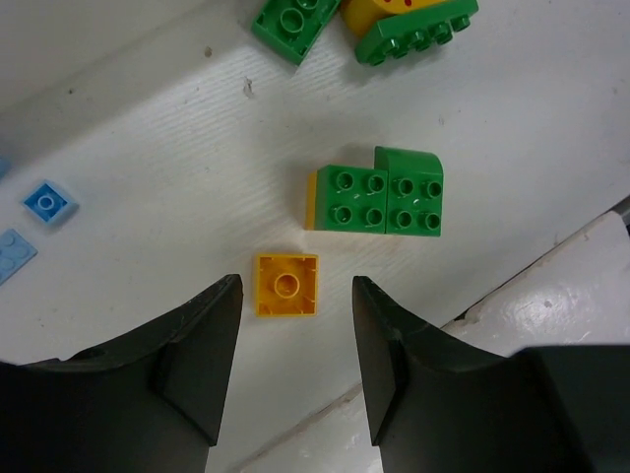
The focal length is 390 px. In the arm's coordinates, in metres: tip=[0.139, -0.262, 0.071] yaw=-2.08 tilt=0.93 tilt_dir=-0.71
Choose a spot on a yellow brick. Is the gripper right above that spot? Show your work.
Yellow brick: pixel (286, 285)
Going straight down, the gripper lands at: (281, 275)
Offset right in the picture ≈ 0.003 m
Offset up in the picture ≈ -0.005 m
Picture right, in the arm's axes = (cos(yaw), sin(yaw)) = (cos(-2.08), sin(-2.08)) = (-0.487, -0.873)
Picture up, in the arm's axes = (-sin(yaw), cos(yaw)) = (0.873, -0.487)
Move = offset right × picture right + offset up × picture up = 0.003 × (-0.487, -0.873) + (-0.005) × (0.873, -0.487) = (-0.006, 0.000) m
Target = tip + move = (0.139, -0.262) + (-0.006, 0.000) = (0.133, -0.262) m
Length of the move = √((-0.006)² + 0.000²) = 0.006 m
Lined up (within 0.02 m)? 0.006 < 0.02, so yes
